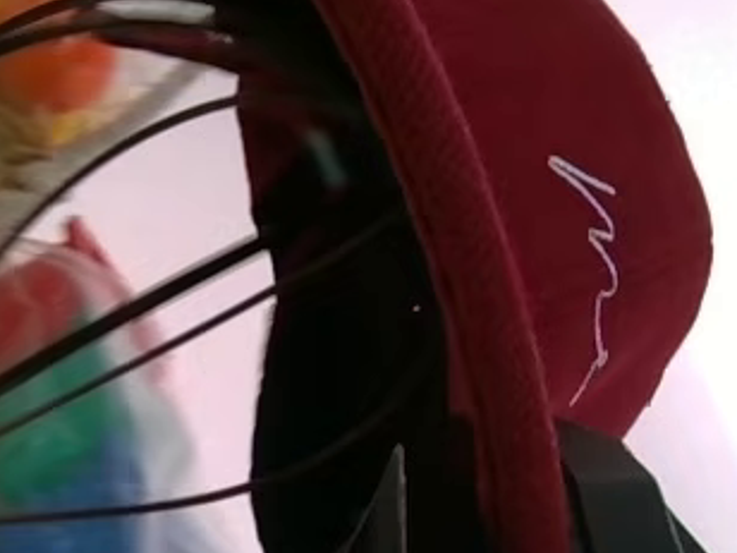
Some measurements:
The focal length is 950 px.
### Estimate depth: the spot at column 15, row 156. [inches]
21.0 in

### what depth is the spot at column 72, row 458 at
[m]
0.452 m

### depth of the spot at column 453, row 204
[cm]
7.1 cm

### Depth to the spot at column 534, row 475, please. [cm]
6.8 cm

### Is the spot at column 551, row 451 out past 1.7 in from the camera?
yes

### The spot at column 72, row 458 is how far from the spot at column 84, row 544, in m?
0.061 m

